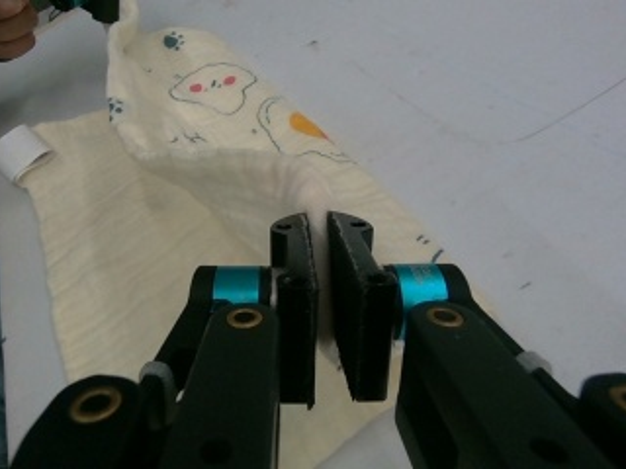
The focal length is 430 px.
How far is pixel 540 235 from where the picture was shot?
18.5 cm

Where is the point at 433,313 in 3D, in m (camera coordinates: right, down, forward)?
(0.020, 0.013, 0.072)

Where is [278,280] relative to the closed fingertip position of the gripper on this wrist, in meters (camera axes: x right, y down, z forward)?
(-0.005, 0.002, -0.034)

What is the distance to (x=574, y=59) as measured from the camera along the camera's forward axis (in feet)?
0.784

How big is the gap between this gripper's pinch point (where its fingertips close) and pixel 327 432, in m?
0.080

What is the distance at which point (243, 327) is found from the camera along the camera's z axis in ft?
0.216

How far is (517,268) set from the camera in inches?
7.03

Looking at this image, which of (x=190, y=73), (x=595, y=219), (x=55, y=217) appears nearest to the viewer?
(x=595, y=219)

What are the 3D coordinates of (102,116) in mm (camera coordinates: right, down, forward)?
(-166, -94, 320)

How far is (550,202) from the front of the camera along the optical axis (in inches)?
7.59

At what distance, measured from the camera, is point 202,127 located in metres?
0.265

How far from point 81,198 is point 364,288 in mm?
253

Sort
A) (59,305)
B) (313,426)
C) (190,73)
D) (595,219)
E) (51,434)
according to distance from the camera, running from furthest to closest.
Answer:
(190,73)
(59,305)
(595,219)
(313,426)
(51,434)

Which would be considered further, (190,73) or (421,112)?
(190,73)

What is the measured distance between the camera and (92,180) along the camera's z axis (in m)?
0.276

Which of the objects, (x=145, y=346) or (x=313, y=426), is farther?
(x=145, y=346)

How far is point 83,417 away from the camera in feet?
0.162

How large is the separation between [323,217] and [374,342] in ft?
0.152

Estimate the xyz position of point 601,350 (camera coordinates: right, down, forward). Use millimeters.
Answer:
(99, 40, 155)

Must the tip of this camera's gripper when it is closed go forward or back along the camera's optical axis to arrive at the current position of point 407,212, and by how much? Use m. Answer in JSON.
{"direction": "forward", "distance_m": 0.093}

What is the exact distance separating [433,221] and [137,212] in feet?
0.548

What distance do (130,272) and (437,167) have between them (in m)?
0.169

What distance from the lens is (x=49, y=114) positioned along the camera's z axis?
0.345 metres

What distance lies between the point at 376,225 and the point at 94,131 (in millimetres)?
236

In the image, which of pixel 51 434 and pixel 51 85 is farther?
pixel 51 85

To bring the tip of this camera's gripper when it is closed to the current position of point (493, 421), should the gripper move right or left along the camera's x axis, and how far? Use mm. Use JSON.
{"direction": "right", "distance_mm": 22}

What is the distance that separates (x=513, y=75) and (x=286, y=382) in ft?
0.758
